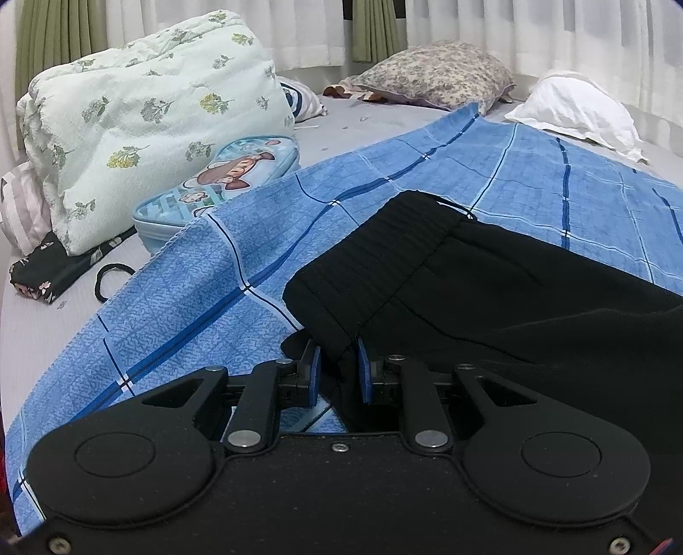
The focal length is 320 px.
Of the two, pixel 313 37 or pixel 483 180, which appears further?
pixel 313 37

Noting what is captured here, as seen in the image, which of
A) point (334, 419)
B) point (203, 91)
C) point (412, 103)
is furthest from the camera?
point (412, 103)

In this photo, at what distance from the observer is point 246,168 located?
286mm

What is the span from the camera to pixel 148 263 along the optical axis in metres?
0.188

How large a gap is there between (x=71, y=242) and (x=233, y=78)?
1.134 feet

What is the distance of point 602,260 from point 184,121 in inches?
19.86

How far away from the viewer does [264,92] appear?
18.72 inches

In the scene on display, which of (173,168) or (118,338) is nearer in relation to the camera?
(118,338)

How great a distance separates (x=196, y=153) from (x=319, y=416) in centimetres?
36.1

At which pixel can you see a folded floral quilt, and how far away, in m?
[150, 132], 0.328 m

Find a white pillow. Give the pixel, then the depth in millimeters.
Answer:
(576, 111), 619 millimeters

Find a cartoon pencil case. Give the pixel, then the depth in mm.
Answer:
[218, 188], 252 mm

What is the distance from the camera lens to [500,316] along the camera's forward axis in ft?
0.537

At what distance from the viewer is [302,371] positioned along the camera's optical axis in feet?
0.338

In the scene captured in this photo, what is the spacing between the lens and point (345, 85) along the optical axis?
1.164 m

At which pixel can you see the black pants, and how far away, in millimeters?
[490,308], 169 millimeters

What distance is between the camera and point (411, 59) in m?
0.835

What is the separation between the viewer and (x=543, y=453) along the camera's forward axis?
4.7cm

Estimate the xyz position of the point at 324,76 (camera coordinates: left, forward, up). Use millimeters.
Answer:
(68, 1313, 903)

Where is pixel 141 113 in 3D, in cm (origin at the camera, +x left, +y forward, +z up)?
(25.7, 32.0, 20.0)

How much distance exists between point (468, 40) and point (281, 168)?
4.697 ft
